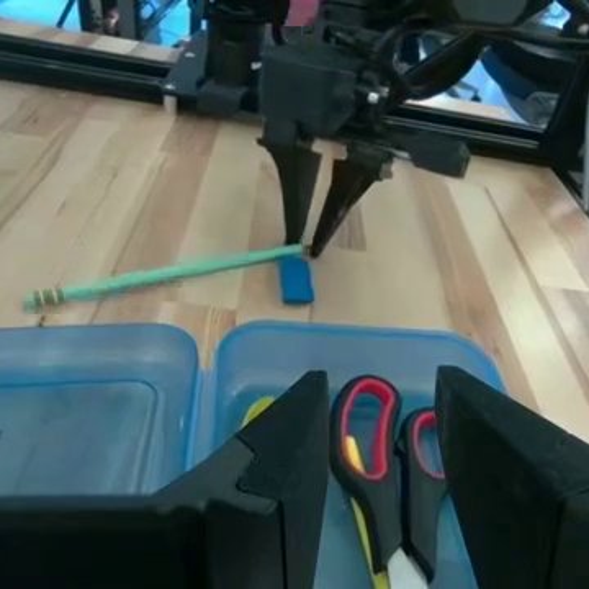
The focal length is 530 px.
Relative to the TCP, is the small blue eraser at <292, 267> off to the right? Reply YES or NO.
NO
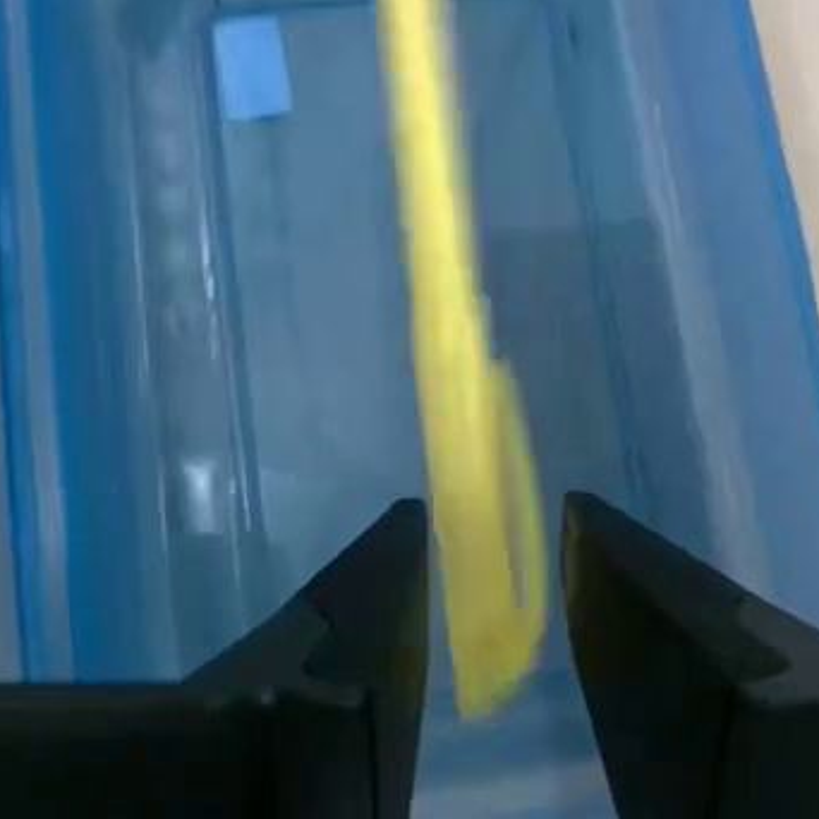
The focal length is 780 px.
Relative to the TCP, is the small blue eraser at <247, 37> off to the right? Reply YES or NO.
NO
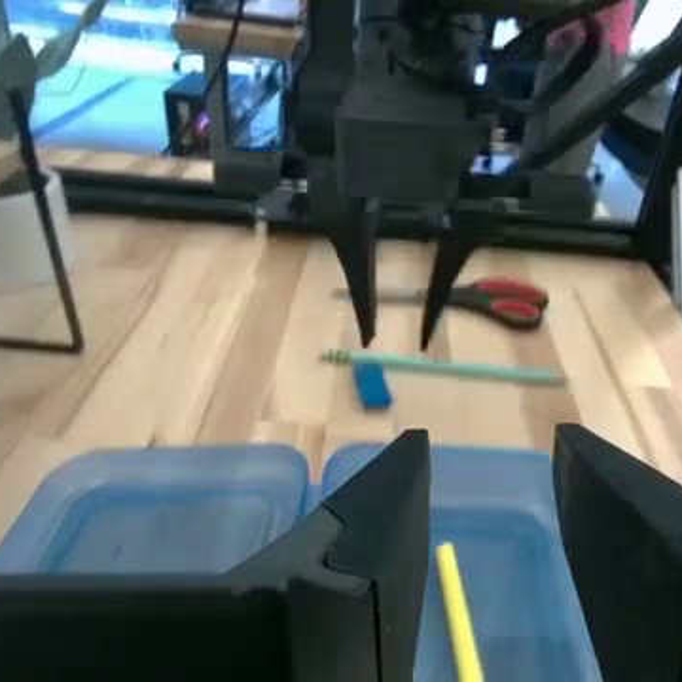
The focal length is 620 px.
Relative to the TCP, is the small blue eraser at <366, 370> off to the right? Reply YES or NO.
NO
